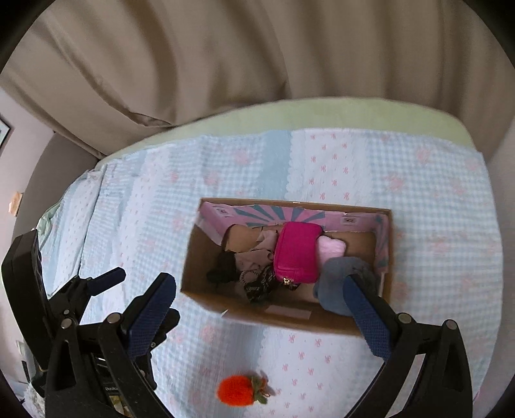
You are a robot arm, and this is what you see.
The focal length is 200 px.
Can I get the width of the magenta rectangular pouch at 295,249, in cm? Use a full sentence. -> Side to side, the width of the magenta rectangular pouch at 295,249 is about 6.4 centimeters.
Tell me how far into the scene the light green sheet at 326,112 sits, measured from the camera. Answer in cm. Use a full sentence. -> The distance between the camera and the light green sheet at 326,112 comes out to 44.4 centimeters.
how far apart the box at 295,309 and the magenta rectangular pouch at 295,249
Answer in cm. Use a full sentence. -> A straight line from the box at 295,309 to the magenta rectangular pouch at 295,249 would be 9.6 centimeters long.
